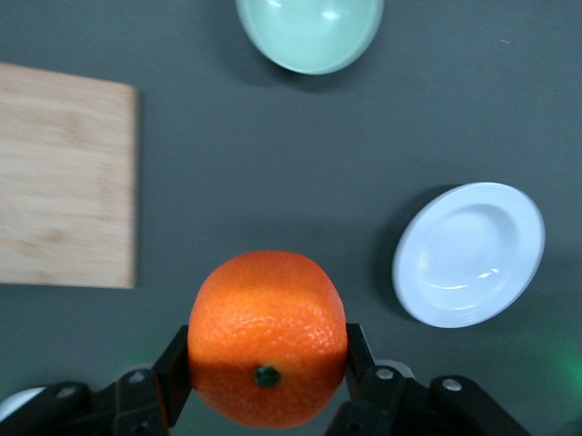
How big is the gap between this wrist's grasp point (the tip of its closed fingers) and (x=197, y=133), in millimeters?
304

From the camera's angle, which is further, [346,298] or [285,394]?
[346,298]

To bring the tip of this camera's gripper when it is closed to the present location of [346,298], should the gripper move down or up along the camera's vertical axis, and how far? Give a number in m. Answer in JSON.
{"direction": "down", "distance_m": 0.049}

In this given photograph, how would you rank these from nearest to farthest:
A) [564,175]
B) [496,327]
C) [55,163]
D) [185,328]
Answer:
[185,328], [55,163], [564,175], [496,327]

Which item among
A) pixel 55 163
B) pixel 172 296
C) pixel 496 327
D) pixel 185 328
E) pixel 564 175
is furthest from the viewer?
pixel 496 327

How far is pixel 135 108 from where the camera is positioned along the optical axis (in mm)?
375

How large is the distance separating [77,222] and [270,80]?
0.272 m

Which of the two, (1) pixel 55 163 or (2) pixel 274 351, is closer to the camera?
(2) pixel 274 351

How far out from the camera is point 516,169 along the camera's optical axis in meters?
0.489

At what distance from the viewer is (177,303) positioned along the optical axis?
0.465 meters

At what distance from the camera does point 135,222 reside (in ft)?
1.367

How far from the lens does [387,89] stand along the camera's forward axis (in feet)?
1.386

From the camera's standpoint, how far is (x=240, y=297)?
4.97 inches

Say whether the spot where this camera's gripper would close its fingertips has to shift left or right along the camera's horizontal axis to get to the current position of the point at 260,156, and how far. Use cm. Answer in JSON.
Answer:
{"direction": "left", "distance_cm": 2.9}

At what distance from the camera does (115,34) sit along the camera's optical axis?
35.7 cm

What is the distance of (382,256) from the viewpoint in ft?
1.633

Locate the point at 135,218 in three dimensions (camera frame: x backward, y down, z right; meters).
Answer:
(-0.415, -0.004, -0.187)

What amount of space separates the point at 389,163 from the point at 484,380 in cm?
44.0

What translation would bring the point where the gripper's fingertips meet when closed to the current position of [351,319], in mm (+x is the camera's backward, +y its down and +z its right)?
(-359, 83, 96)

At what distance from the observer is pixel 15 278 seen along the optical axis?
1.332 feet

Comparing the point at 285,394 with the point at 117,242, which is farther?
the point at 117,242

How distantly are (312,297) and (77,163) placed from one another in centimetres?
35.6

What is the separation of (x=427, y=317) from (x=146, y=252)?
395mm

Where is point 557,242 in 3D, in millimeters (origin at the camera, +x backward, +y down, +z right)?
(-543, 31, 411)

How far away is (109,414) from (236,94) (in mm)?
355

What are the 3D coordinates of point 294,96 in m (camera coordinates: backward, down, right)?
(-0.407, -0.145, 0.001)

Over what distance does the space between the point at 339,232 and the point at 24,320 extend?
1.356 feet
